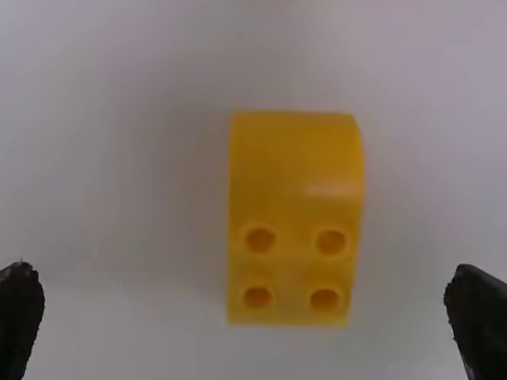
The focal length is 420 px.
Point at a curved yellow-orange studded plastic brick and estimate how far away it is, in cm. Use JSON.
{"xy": [296, 163], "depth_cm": 9.6}
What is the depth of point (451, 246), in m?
0.12
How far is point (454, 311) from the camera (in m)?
0.09
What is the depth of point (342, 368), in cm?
14.1
